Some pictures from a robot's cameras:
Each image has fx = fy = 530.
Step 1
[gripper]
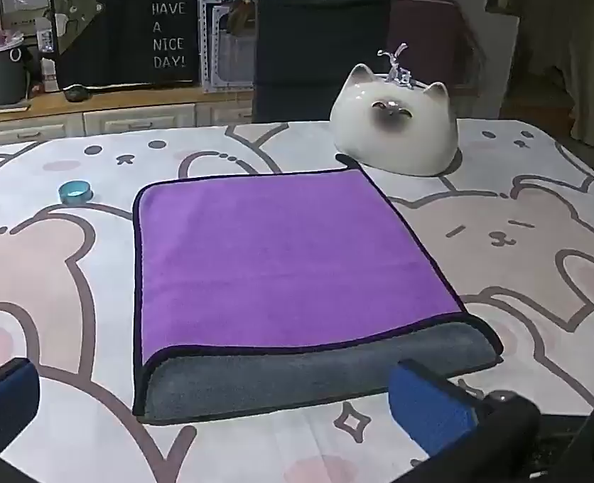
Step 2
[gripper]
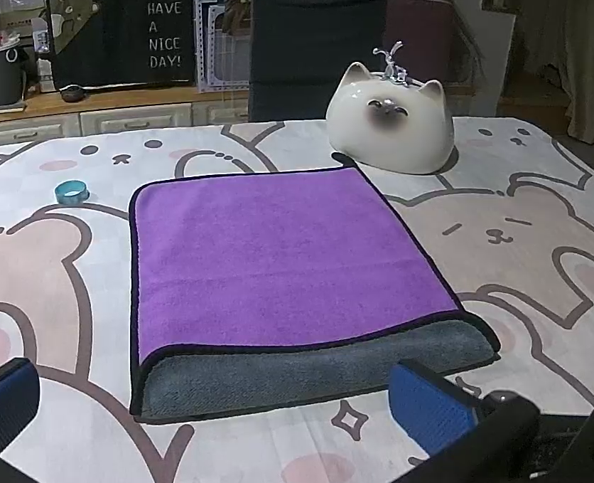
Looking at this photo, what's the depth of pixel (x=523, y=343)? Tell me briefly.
About 45.6 cm from the camera.
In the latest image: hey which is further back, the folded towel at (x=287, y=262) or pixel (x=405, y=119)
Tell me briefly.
Pixel (x=405, y=119) is farther.
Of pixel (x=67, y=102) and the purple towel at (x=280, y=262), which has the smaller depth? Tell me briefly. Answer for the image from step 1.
The purple towel at (x=280, y=262) is the nearer one.
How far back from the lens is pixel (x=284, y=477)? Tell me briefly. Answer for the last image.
Its depth is about 33.3 cm.
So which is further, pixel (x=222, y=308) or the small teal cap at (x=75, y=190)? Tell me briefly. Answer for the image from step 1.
Farther: the small teal cap at (x=75, y=190)
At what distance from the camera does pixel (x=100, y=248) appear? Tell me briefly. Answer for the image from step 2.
It's roughly 50.9 cm from the lens.
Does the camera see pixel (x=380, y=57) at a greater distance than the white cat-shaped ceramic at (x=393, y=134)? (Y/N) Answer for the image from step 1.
Y
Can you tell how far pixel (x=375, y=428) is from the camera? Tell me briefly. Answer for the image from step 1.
Its depth is about 37.5 cm.
